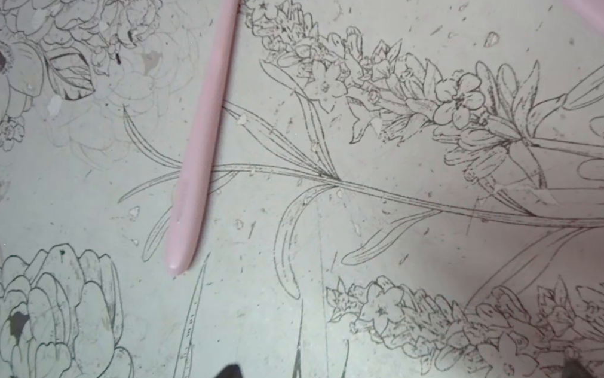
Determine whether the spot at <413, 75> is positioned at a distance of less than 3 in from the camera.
No.
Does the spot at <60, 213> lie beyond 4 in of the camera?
Yes.
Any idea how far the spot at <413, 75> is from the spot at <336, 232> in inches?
2.8 in.
